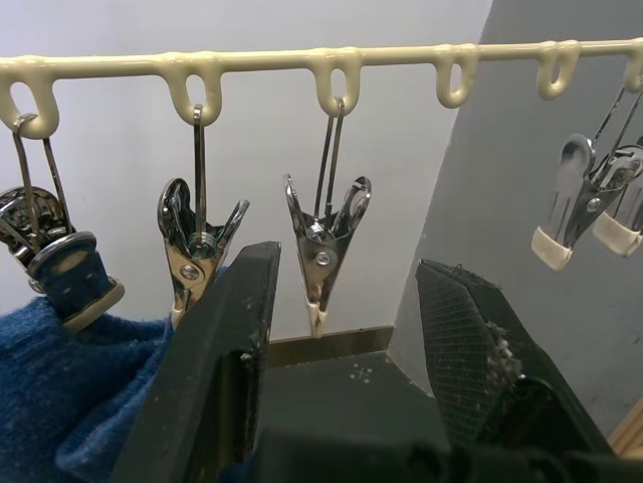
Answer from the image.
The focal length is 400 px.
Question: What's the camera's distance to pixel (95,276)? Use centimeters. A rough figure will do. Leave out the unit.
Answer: 14

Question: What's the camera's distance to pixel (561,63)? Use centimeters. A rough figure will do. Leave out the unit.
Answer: 14

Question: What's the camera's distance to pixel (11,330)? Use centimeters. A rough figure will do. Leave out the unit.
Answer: 12

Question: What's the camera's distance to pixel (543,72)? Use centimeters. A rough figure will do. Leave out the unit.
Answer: 14

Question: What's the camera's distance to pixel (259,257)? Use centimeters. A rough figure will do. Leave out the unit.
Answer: 9

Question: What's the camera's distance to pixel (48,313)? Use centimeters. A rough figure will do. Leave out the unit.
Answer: 13

